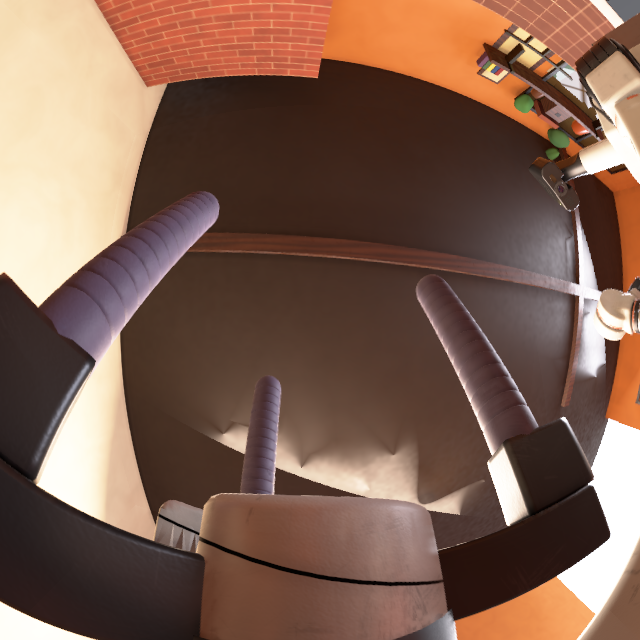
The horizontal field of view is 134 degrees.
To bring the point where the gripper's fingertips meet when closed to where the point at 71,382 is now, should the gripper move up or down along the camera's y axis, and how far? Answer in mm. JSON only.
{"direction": "down", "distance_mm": 20}

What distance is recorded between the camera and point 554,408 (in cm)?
224.2

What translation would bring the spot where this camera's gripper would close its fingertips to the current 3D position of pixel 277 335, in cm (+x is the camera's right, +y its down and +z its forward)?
(-27.5, 11.4, 167.7)

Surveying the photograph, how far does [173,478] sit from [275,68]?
325.6cm

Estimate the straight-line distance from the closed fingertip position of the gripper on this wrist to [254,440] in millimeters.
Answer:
79

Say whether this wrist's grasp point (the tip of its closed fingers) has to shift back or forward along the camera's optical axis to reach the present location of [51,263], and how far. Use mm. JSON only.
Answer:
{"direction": "forward", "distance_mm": 764}

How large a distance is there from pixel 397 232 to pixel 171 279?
1643 millimetres

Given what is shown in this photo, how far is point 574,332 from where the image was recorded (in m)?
2.169

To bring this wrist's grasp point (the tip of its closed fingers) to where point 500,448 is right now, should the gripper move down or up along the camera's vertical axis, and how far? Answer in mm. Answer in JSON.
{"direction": "down", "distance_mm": 46}

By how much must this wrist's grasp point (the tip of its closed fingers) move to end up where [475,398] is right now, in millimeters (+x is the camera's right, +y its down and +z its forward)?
(59, 36, -64)

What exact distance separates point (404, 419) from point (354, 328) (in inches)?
33.14

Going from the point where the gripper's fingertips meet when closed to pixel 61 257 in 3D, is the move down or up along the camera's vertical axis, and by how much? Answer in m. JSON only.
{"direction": "up", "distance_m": 0.326}

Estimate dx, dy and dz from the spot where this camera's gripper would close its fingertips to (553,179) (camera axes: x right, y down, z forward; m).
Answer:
(0.580, -0.333, 0.292)

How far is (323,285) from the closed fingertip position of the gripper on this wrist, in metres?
1.705

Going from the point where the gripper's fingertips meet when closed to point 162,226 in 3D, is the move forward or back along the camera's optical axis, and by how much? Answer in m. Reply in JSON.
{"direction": "back", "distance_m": 0.076}

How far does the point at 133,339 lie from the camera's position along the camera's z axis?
1.691m

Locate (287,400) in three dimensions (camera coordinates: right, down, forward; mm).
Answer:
(-228, 565, 1857)

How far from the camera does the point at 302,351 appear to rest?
1.845 meters

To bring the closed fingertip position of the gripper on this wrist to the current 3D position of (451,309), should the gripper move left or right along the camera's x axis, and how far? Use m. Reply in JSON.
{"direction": "right", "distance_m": 0.063}

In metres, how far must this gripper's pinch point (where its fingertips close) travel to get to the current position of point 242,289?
1.716
